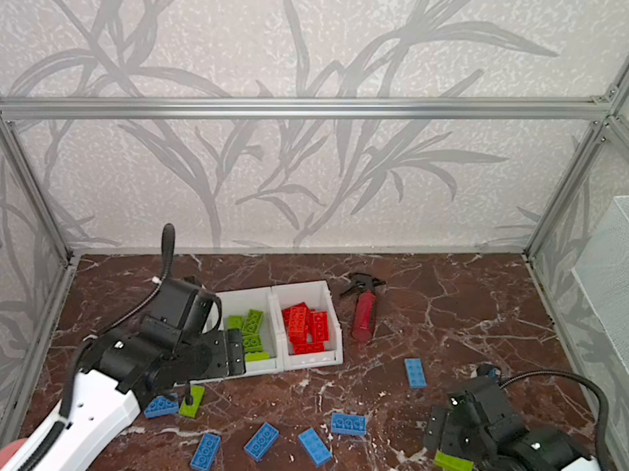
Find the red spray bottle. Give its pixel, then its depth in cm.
(364, 328), 104.4 cm
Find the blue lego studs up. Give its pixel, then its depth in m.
(317, 450), 0.893 m
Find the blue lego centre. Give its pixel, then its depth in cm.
(260, 443), 89.6 cm
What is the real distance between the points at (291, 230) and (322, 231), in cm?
7.7
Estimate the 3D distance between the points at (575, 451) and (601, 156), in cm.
73.8
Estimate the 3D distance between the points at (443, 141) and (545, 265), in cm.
45.1
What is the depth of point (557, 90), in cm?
96.0
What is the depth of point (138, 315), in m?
0.580
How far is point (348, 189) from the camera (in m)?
1.142
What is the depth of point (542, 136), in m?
1.037
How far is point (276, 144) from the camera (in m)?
1.047
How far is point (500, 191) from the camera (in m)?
1.144
